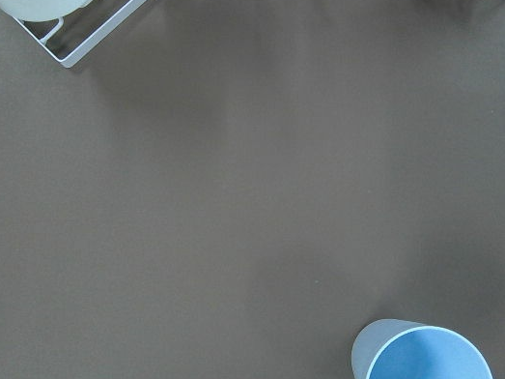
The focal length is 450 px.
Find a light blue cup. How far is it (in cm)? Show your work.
Pixel: (397, 353)
Endpoints: (351, 353), (480, 353)
Span in the image = 480 - 351 = 129 px
True span ≈ 8.8 cm
Distance from the camera = focal length × true span / span in the image = 450 × 8.8 / 129 = 30.7 cm
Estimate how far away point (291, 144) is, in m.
0.362
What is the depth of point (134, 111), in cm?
36.2
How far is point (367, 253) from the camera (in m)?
0.350
